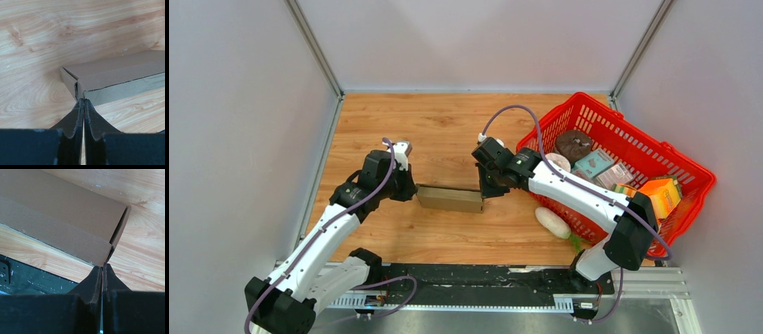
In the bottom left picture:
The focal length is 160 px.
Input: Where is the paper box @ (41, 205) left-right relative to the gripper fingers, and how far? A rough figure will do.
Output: Should be 0.06 m left.
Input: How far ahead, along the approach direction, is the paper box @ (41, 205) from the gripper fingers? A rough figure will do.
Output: About 0.05 m.
